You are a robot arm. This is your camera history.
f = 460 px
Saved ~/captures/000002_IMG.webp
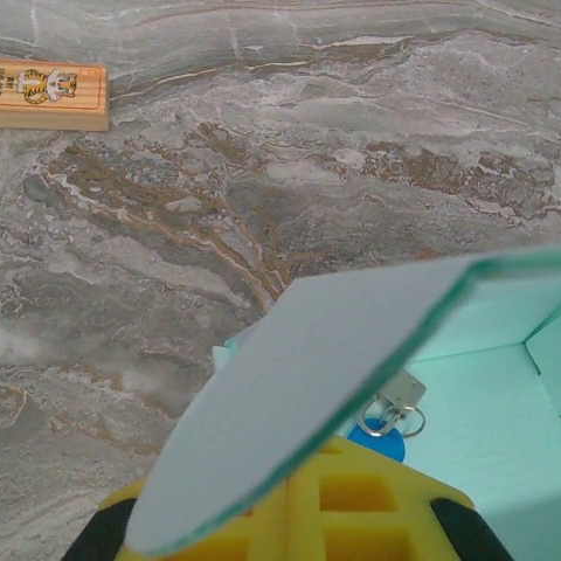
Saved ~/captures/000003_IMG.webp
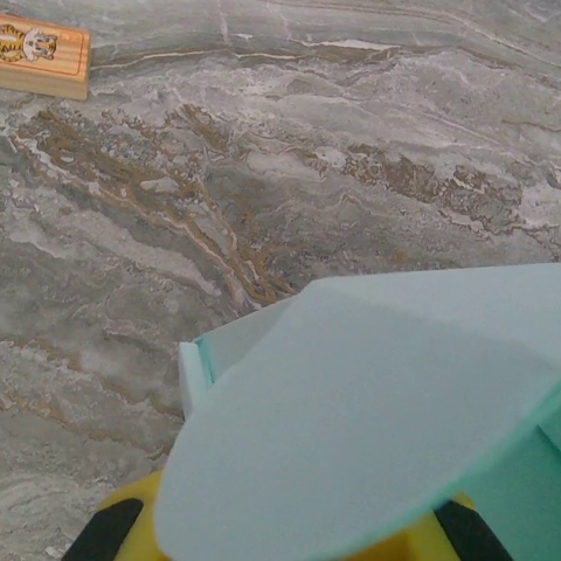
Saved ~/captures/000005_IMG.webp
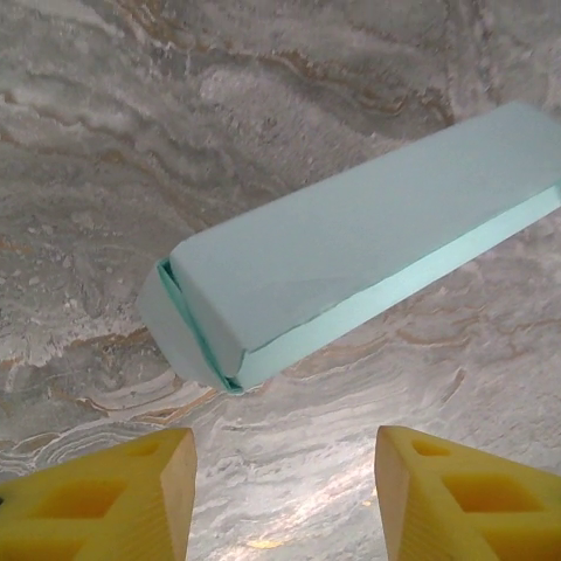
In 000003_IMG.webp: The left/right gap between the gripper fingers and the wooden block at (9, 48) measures 11.9 centimeters left.
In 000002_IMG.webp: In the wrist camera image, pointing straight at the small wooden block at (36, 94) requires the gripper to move up.
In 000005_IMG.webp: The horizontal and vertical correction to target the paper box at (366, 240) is 2.2 centimeters right and 2.8 centimeters up.
